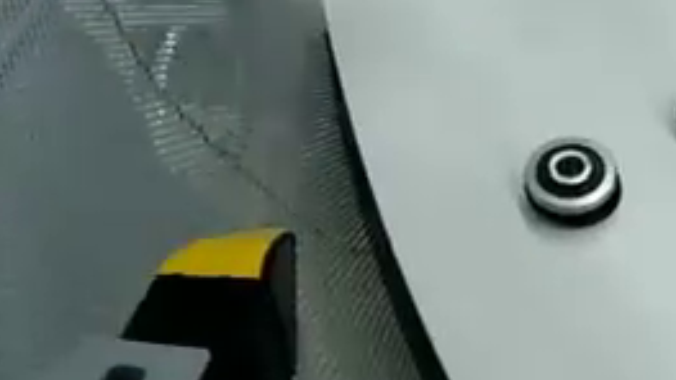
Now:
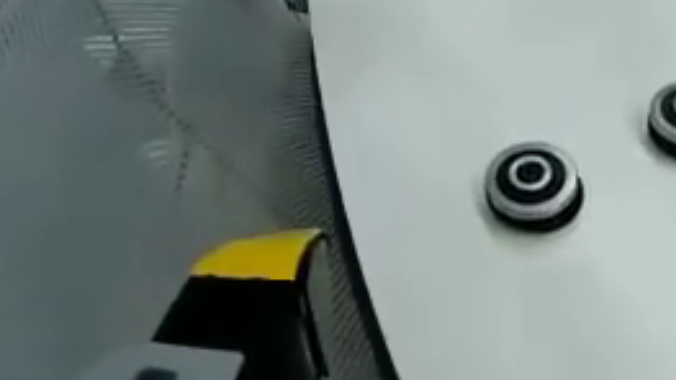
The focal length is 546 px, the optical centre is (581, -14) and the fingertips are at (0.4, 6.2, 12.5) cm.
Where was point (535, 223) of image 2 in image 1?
[575, 217]
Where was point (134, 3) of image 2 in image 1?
[153, 9]
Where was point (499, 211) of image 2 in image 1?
[540, 206]
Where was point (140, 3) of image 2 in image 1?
[158, 9]
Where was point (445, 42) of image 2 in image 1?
[468, 39]
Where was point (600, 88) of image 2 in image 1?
[622, 82]
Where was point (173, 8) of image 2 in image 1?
[192, 13]
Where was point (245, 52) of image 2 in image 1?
[265, 57]
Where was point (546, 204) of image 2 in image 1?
[586, 197]
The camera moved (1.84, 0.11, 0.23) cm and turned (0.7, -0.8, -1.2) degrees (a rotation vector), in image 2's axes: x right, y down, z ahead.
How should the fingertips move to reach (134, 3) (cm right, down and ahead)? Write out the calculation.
Match in image 1: (153, 9)
Lens distortion: too large to triangulate
Depth by eye ≈ 20.3 cm
Right of the camera ≈ -22.1 cm
Down from the camera ≈ 0.9 cm
From the fingertips = (right, down, depth) - fingertips = (-22.1, 0.9, 20.3) - (0.4, 6.2, 12.5) = (-22.5, -5.3, 7.8) cm
Between the fingers? no
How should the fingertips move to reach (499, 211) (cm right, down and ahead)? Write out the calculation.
Match in image 1: (540, 206)
Lens distortion: significant, but it mostly cancels in the depth
With the camera's turn undone = (540, 206) rotated by (-0.7, 0.8, 1.2) degrees = (543, 213)
Shift in x = 543 - 499 = 44 px
Pixels from centre = 543 - 581 = -38 px
Depth = (focal length · move right - pixels from centre · move ahead) / shift = (546 · 1.84 - (-38) · 0.23) / 44 = (1004.64 - (-8.74)) / 44 = 1013.38 / 44 = 23.0 cm
Right of the camera ≈ -3.7 cm
Down from the camera ≈ 10.2 cm
From the fingertips = (right, down, depth) - fingertips = (-3.7, 10.2, 23.0) - (0.4, 6.2, 12.5) = (-4.1, 4.0, 10.5) cm
Between the fingers? no
